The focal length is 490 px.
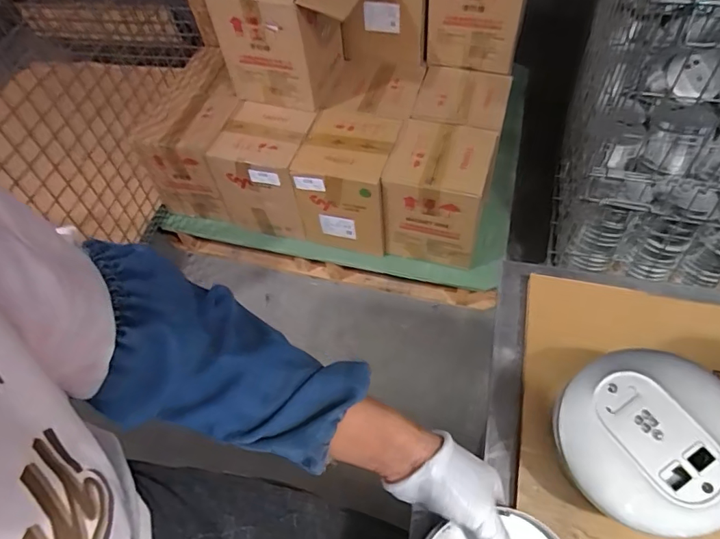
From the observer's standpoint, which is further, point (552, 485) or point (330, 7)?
point (330, 7)

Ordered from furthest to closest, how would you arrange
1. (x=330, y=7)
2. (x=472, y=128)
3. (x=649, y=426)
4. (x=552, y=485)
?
(x=472, y=128)
(x=330, y=7)
(x=552, y=485)
(x=649, y=426)

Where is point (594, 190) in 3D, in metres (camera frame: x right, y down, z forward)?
(0.512, -0.172, 1.053)

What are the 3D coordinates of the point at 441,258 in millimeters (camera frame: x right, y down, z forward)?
(208, -29, 1233)

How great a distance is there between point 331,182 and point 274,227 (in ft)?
0.852

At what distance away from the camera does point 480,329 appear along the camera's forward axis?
1254 mm

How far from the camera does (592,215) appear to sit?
3.453 feet

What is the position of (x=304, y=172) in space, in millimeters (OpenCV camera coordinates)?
(-127, -222, 1111)

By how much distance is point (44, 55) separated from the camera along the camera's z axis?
1995mm

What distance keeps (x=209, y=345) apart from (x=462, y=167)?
0.844 meters

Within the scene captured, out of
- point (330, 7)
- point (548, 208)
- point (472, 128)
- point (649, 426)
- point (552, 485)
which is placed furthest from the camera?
point (548, 208)

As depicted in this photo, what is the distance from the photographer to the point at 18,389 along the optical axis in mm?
211

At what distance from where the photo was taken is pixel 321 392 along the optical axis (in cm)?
36.5

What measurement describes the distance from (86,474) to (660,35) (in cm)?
139.4

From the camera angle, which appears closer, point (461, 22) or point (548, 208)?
point (461, 22)

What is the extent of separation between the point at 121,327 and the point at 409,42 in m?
1.165

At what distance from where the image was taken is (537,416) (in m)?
0.441

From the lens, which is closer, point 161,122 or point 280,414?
point 280,414

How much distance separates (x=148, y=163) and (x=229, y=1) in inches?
17.13

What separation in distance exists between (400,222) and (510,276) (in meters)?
0.631

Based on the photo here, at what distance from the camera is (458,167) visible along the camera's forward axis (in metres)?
1.075

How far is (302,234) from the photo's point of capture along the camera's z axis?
1.292 metres

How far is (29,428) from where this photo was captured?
212 millimetres
